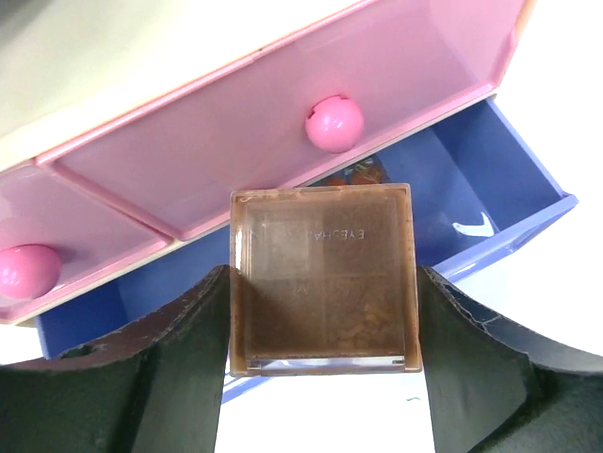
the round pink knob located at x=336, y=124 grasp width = 20 mm
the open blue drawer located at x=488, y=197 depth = 225 mm
